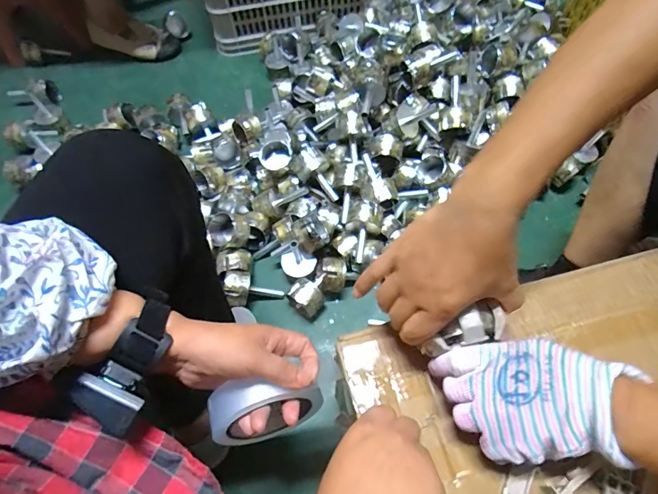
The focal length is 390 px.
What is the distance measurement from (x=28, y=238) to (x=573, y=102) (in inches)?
15.77

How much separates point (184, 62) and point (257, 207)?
0.563 m

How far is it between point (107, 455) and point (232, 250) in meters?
0.406

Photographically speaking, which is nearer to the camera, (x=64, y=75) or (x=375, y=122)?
(x=375, y=122)

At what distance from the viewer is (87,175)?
369mm

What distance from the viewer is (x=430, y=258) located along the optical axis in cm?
29.2

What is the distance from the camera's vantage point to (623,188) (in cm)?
51.6

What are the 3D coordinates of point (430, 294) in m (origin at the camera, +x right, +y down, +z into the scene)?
(0.075, 0.035, 0.295)

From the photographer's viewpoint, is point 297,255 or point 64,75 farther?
point 64,75

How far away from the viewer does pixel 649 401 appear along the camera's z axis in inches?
10.37

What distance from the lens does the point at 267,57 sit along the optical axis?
976 mm

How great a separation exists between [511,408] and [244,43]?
1040mm

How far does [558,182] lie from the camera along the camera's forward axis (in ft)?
2.527

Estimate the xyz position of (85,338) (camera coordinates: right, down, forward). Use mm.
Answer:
(-182, 68, 294)

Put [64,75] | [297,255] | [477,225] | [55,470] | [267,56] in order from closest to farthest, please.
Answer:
[477,225] < [55,470] < [297,255] < [267,56] < [64,75]

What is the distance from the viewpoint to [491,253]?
0.274 m

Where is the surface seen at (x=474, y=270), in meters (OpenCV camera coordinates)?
(0.102, 0.016, 0.278)

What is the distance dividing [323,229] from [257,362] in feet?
1.329

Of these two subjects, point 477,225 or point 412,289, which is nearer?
point 477,225

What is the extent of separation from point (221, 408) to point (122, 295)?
13.6 centimetres

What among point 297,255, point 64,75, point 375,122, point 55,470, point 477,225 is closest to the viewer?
point 477,225

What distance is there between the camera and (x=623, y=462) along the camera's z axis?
262mm

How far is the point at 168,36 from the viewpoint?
41.14 inches
